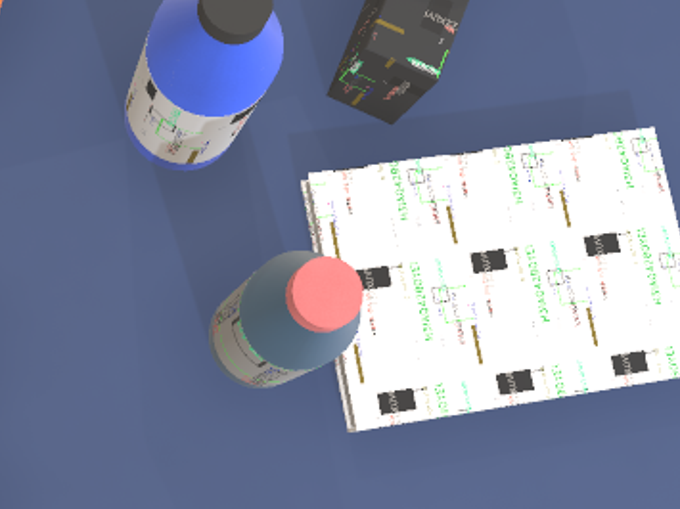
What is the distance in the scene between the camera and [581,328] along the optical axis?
29.55 inches

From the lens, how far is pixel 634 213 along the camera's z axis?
77.0cm

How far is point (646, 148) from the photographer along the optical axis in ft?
2.556

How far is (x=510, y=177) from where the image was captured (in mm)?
757

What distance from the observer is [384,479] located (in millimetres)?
728

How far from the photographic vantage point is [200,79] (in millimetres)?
605

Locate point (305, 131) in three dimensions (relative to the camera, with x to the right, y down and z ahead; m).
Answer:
(-0.018, -0.066, 0.752)

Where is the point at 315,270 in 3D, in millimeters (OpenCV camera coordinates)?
(-10, 7, 583)

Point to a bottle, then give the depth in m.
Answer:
(204, 67), 0.600 m

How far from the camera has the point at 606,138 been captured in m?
0.775

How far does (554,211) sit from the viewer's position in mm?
759
